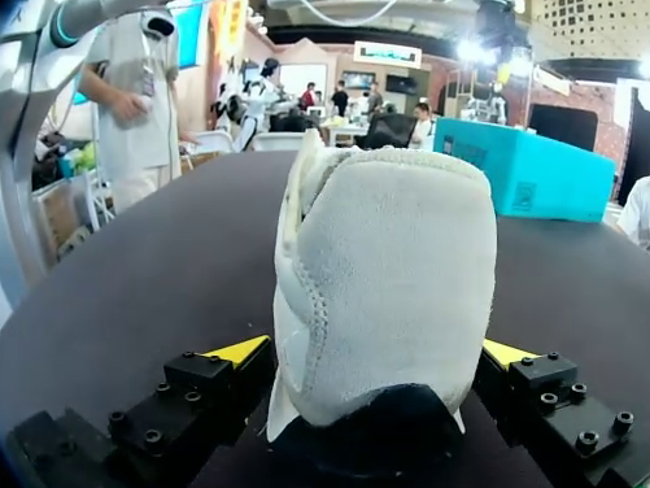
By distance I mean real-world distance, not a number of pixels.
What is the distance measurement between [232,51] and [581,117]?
23.216 ft

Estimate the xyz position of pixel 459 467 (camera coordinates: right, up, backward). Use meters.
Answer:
(0.055, -0.103, -0.081)

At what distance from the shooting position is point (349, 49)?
5.744 m

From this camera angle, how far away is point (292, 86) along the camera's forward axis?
5879 mm

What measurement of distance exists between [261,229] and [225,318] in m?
0.152

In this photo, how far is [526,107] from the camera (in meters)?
4.174

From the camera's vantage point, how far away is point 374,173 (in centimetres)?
6.6

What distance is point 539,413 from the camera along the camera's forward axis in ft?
0.142

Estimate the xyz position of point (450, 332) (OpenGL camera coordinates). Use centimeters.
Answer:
(3.4, -2.5, -6.7)

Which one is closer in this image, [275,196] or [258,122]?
[275,196]

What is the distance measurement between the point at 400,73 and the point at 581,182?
685.6 centimetres

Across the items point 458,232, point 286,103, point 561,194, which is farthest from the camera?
point 286,103

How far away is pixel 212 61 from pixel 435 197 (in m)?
5.011

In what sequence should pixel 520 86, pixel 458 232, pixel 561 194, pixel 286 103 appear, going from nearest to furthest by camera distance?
1. pixel 458 232
2. pixel 561 194
3. pixel 286 103
4. pixel 520 86

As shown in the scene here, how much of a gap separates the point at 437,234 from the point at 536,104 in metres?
6.681

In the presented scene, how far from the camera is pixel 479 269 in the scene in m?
0.067

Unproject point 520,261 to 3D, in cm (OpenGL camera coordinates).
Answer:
(20.9, -2.0, -23.9)

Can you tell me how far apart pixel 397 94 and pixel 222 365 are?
23.241 ft

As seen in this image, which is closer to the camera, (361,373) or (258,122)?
(361,373)

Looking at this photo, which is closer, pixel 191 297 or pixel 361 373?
pixel 361 373

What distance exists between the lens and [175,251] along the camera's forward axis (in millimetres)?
272

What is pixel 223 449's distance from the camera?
9.8 cm

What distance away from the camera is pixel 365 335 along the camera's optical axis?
6.8cm
